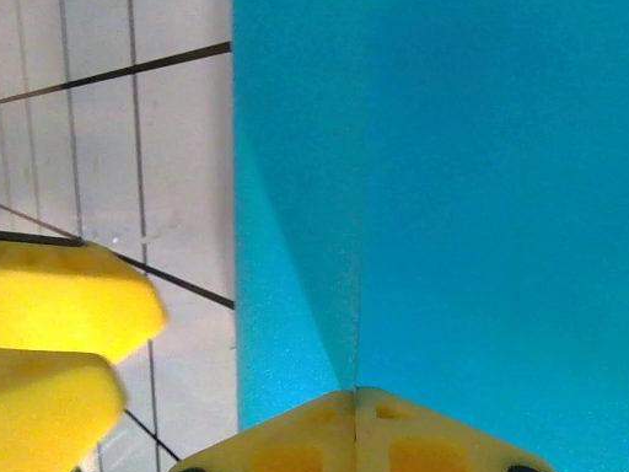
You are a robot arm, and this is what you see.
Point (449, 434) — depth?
70 millimeters

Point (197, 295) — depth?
222 millimeters

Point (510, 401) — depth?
112 millimeters

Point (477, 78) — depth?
108 millimeters

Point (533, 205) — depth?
102 millimeters

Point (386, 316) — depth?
138 millimeters

